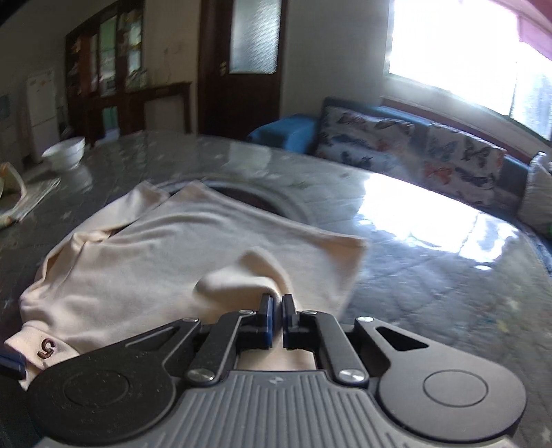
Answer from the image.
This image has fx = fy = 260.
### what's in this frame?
A black two-jaw gripper over a cream garment on a table with a leaf-patterned cover, with a white bowl, a blue sofa and a bright window behind.

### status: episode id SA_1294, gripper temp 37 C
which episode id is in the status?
SA_1294

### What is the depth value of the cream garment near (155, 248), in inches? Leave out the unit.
11.1

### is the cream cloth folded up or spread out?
It's mostly spread out, with a bunched-up bit near the gripper.

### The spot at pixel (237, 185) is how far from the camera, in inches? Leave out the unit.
17.3

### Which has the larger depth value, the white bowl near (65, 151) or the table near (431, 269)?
white bowl

